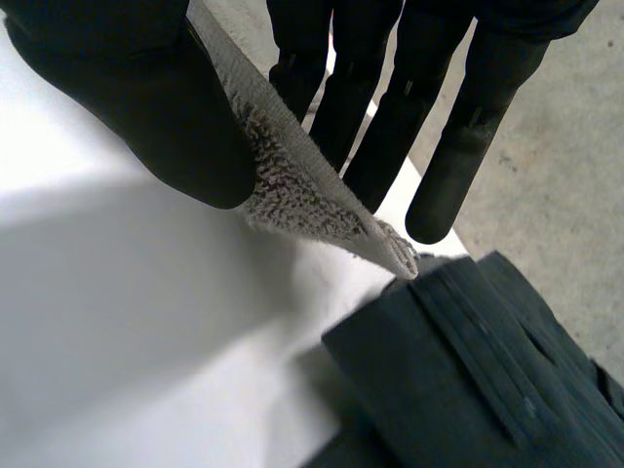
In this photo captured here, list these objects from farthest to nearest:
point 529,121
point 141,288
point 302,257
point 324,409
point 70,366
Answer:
point 529,121, point 302,257, point 324,409, point 141,288, point 70,366

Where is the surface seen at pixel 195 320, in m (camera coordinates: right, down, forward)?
(-0.044, 0.035, 0.148)

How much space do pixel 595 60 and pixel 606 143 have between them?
0.098 meters

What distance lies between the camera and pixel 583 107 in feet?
1.515

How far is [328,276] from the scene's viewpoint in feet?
0.759

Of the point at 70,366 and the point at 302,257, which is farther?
the point at 302,257

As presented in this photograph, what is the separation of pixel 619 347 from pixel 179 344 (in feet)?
1.925

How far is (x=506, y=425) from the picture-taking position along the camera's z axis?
111 millimetres

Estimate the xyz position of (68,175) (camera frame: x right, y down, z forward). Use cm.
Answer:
(-8.7, -2.0, 13.7)

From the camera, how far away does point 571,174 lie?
1.580 ft

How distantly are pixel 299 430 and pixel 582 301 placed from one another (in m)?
0.504

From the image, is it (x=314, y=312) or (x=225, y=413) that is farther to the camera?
(x=314, y=312)

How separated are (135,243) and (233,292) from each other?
1.84 inches

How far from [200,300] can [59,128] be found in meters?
0.085

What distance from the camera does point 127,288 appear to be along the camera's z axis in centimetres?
13.3

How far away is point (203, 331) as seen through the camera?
0.486 ft

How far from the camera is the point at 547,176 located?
1.623ft

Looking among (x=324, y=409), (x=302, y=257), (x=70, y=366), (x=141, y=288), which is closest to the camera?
(x=70, y=366)

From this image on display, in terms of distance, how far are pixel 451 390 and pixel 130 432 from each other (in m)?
0.098

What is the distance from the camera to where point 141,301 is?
5.32 inches

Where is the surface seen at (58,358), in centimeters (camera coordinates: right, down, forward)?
(-7.1, 3.6, 10.9)

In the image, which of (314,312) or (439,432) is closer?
(439,432)

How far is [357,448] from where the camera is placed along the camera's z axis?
15.9cm
